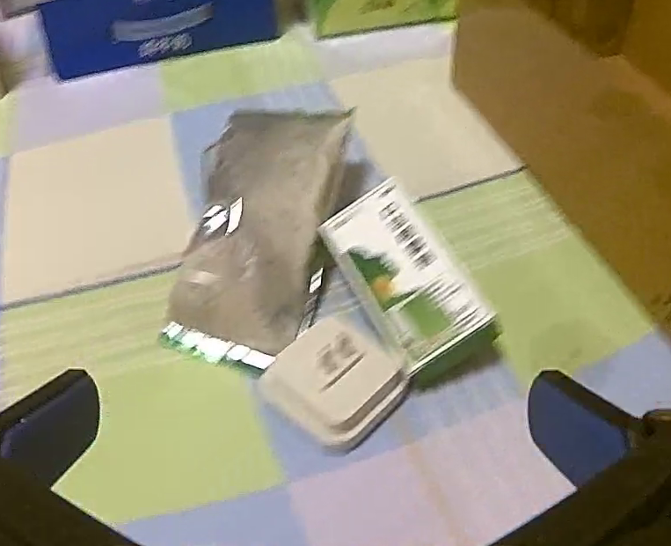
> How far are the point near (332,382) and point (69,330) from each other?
0.180 m
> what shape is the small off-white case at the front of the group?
a square with rounded corners
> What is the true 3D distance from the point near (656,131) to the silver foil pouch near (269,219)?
0.236 m
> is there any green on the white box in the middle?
yes, the white box has green on it.
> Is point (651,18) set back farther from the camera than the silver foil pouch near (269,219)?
Yes
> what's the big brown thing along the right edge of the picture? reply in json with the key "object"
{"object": "cardboard box"}
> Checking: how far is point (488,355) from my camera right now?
0.390 m
